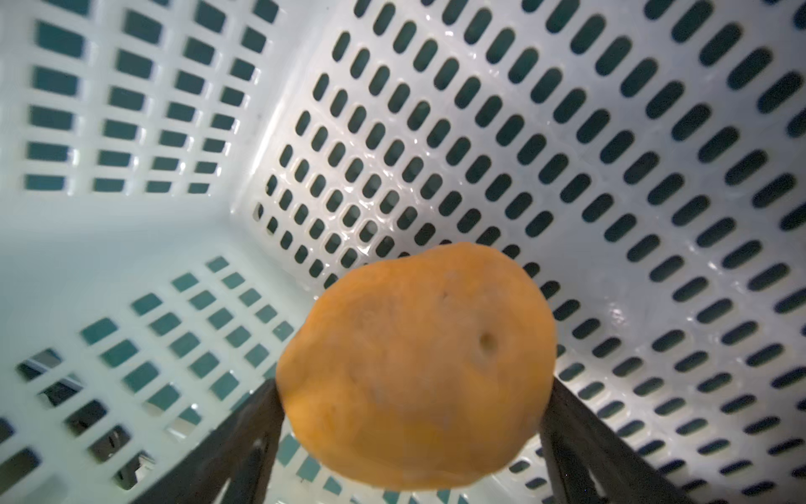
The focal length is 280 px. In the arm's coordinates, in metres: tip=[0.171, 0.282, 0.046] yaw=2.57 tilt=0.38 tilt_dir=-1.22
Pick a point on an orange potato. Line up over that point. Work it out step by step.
Orange potato: at (414, 366)
Spot straight below the gripper: (404, 401)
Error right in the picture ≈ 0.008 m
Error up in the picture ≈ 0.024 m
Picture right, in the arm's axes = (cos(yaw), sin(yaw)) = (cos(2.57), sin(2.57)) = (-0.841, 0.541)
Picture up, in the arm's axes = (-sin(yaw), cos(yaw)) = (-0.541, -0.841)
Move = error right × picture right + error up × picture up = 0.008 × (-0.841, 0.541) + 0.024 × (-0.541, -0.841) = (-0.020, -0.016) m
Target = tip + move = (0.171, 0.282) + (-0.020, -0.016) = (0.151, 0.266) m
Distance to move = √((-0.020)² + (-0.016)²) = 0.026 m
Already lined up (within 0.02 m)? 0.026 ≥ 0.02, so no
